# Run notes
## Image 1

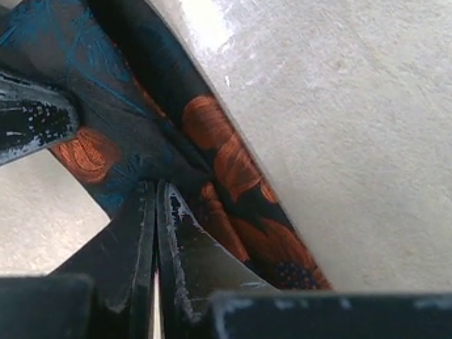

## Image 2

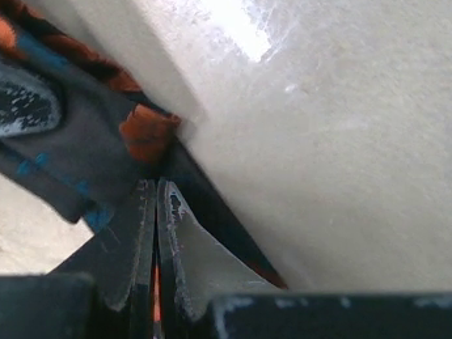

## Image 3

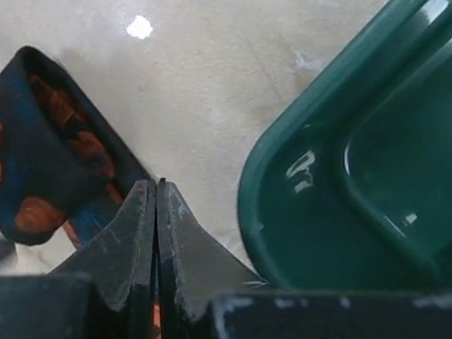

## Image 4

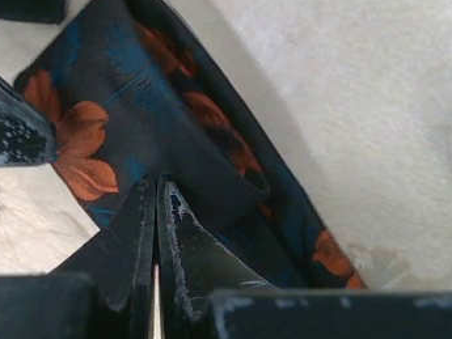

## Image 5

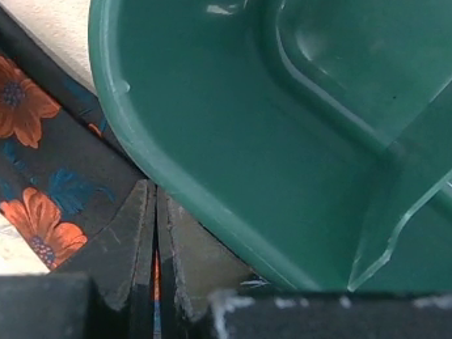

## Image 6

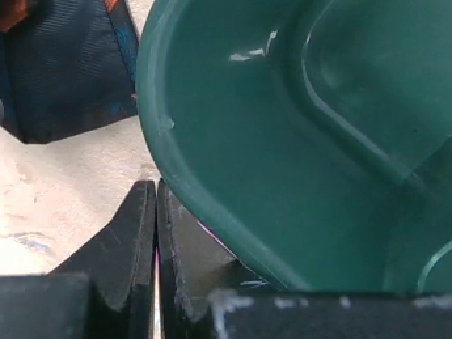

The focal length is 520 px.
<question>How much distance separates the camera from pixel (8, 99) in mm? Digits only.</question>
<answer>194</answer>
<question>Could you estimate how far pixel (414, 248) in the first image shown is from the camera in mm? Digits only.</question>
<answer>142</answer>
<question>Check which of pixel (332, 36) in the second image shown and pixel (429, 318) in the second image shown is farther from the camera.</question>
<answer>pixel (332, 36) in the second image shown</answer>
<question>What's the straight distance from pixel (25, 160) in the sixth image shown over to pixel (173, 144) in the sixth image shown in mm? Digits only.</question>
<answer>140</answer>
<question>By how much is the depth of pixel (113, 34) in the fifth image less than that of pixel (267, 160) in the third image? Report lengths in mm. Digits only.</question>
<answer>42</answer>
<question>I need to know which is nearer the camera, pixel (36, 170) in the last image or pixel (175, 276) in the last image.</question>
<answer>pixel (175, 276) in the last image</answer>
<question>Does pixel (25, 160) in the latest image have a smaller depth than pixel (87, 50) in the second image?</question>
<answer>no</answer>
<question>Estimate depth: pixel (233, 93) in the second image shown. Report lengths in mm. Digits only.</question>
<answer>149</answer>
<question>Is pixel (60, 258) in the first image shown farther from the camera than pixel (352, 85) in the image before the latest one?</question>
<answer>yes</answer>
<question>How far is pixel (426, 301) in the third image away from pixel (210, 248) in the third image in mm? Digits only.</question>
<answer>64</answer>
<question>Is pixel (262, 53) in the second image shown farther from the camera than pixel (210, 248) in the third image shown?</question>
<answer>yes</answer>
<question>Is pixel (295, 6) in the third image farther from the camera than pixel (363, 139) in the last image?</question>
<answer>yes</answer>
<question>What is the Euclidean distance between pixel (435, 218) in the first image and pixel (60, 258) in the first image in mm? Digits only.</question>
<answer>121</answer>
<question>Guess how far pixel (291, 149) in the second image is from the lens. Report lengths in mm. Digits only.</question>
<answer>147</answer>
